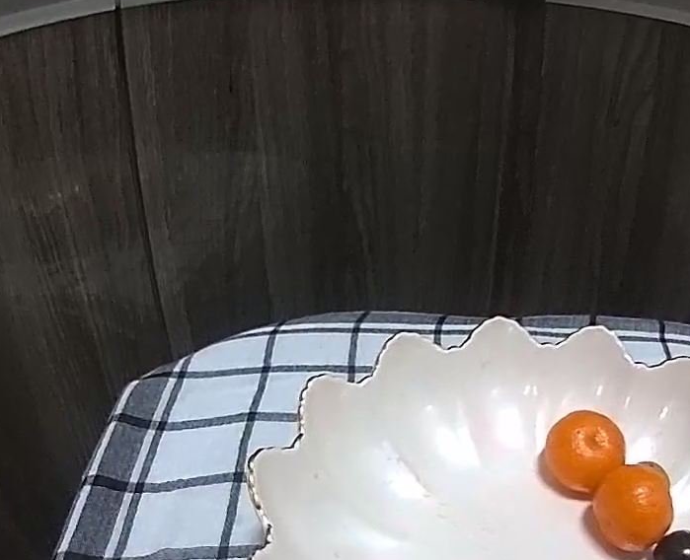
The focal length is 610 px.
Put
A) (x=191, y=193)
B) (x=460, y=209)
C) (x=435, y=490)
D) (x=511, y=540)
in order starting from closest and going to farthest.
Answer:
(x=511, y=540) < (x=435, y=490) < (x=191, y=193) < (x=460, y=209)

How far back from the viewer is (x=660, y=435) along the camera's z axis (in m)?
0.31

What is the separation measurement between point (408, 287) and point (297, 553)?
475 mm

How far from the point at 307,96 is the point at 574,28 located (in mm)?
302

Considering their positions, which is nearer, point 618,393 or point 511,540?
point 511,540

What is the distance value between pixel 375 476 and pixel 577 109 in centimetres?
49.1

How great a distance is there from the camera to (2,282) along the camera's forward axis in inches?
15.56

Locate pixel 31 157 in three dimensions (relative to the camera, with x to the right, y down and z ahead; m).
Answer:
(-0.218, -0.097, 0.383)

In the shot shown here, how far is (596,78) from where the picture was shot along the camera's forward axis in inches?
23.10

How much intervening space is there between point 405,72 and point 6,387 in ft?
1.49

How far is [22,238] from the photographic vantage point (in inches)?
15.61

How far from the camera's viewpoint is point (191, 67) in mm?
443

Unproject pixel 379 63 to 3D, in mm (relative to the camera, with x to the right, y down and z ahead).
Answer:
(29, -209, 556)

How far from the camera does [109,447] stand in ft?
1.15

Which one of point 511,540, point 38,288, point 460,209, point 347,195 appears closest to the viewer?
point 511,540

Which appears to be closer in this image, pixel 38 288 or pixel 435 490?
pixel 435 490

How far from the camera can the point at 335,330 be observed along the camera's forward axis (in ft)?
1.56

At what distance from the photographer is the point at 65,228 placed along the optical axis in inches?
16.43

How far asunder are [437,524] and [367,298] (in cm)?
37.7

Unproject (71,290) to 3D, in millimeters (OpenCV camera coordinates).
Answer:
(-209, -1, 435)

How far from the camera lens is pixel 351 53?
532 millimetres

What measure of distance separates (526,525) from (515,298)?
507 mm

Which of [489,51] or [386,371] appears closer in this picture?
[386,371]
